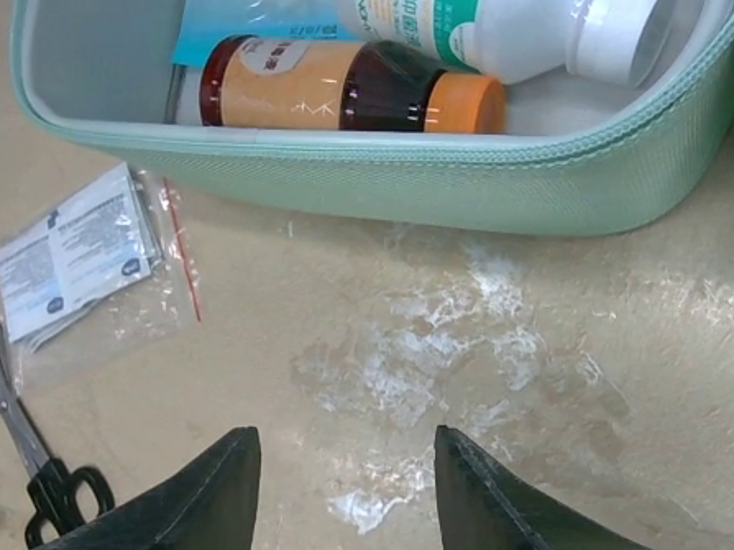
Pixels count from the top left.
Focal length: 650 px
<question>How far does the hand need to go straight ahead to be even with the medicine kit seen at <115, 82> (cm)? Just the number.</question>
<answer>15.8</answer>
